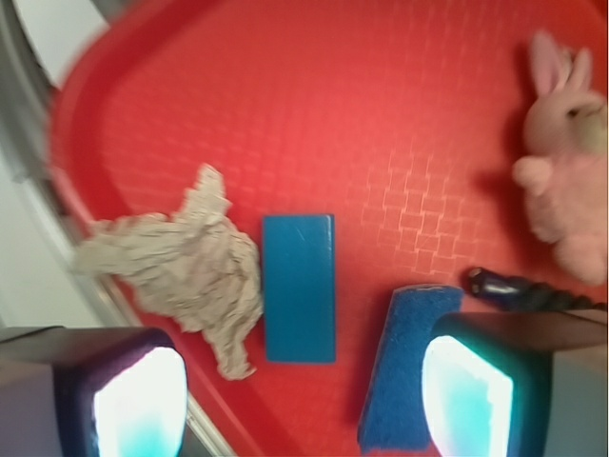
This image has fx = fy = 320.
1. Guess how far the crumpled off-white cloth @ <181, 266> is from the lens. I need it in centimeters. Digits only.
11.4
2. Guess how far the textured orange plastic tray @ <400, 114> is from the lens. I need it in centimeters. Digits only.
14.1
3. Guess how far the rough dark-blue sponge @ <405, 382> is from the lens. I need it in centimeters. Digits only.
12.0
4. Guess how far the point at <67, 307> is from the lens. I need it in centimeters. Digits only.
15.4
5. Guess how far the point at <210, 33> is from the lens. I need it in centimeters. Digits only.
14.8
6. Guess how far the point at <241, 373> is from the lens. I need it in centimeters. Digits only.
13.4
